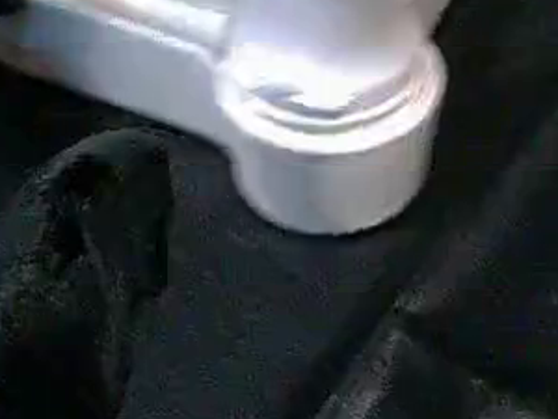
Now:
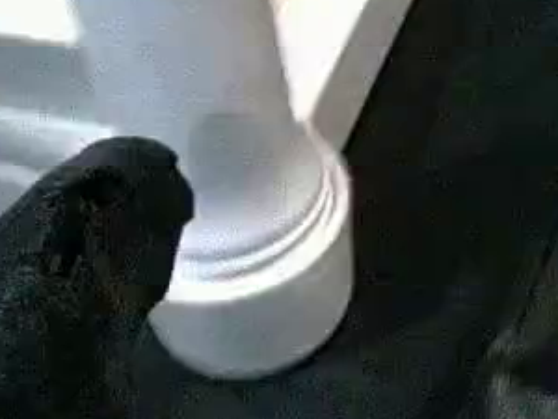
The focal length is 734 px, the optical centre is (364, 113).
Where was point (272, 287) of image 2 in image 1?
moved
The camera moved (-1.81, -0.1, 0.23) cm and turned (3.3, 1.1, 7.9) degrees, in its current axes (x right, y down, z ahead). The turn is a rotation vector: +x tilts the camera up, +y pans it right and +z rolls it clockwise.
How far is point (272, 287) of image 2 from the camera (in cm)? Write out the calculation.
Match in image 1: it moved, so can't triangulate
Depth ≈ 14.2 cm
